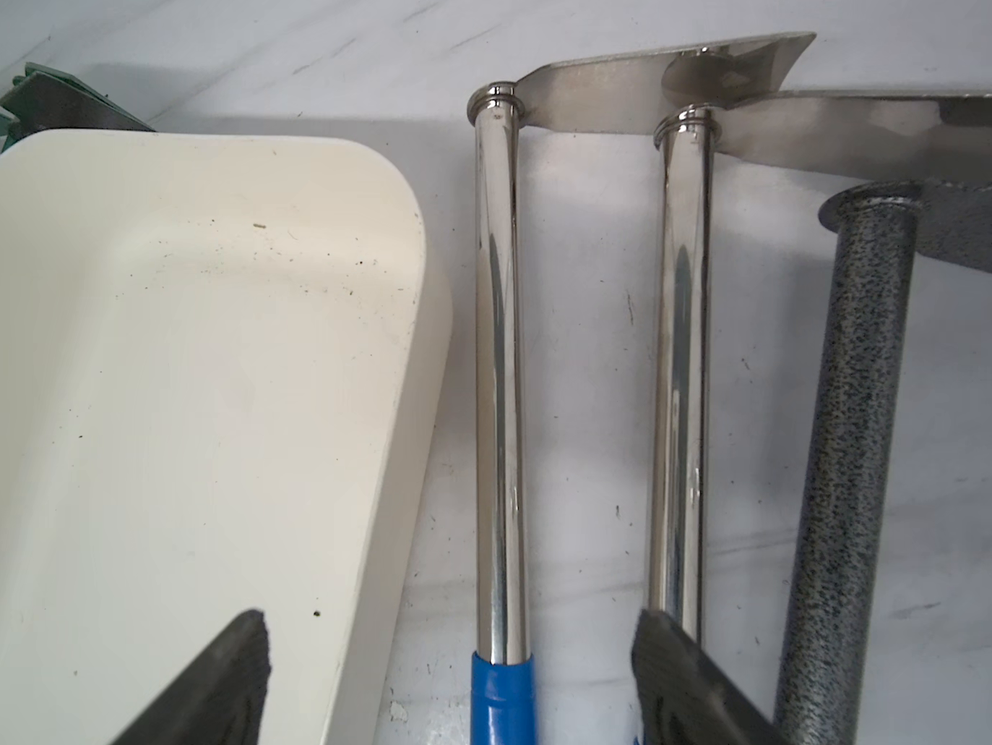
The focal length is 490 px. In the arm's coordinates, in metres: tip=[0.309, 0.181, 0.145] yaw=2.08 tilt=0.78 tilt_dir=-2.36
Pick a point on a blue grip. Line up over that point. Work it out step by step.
Blue grip: pixel (503, 731)
Going straight down, the gripper lands at: (526, 571)
Error right in the image ≈ -0.010 m
Error up in the image ≈ -0.054 m
Image right, in the arm's axes = (cos(yaw), sin(yaw)) = (cos(2.08), sin(2.08)) = (-0.487, 0.873)
Image up, in the arm's axes = (-sin(yaw), cos(yaw)) = (-0.873, -0.487)
Move = error right · image right + error up · image up = -0.010 · (-0.487, 0.873) + (-0.054) · (-0.873, -0.487) = (0.052, 0.018) m
Target = tip + move = (0.309, 0.181) + (0.052, 0.018) = (0.361, 0.199) m
Length of the move = √(0.052² + 0.018²) = 0.055 m
Lined up before the move (within 0.02 m)? 0.055 ≥ 0.02, so no
